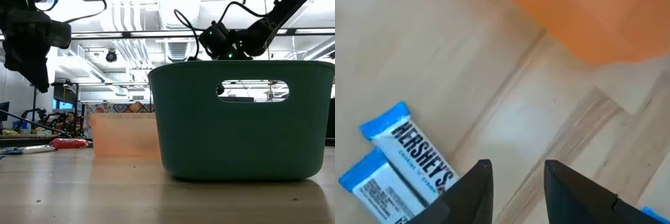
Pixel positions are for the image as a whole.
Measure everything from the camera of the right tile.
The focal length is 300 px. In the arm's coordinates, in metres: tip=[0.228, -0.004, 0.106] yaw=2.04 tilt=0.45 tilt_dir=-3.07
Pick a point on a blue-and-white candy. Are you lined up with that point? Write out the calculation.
Blue-and-white candy: at (403, 175)
Going straight down, the gripper lands at: (478, 155)
Offset right in the image ≈ -0.052 m
Offset up in the image ≈ -0.013 m
Image right, in the arm's axes = (cos(yaw), sin(yaw)) = (cos(2.04), sin(2.04)) = (-0.452, 0.892)
Image up, in the arm's axes = (-sin(yaw), cos(yaw)) = (-0.892, -0.452)
Move = offset right × image right + offset up × image up = -0.052 × (-0.452, 0.892) + (-0.013) × (-0.892, -0.452) = (0.035, -0.041) m
Goal = tip + move = (0.228, -0.004) + (0.035, -0.041) = (0.263, -0.045) m
Distance to move = √(0.035² + (-0.041)²) = 0.054 m
Lined up (within 0.02 m)? 0.054 ≥ 0.02, so no
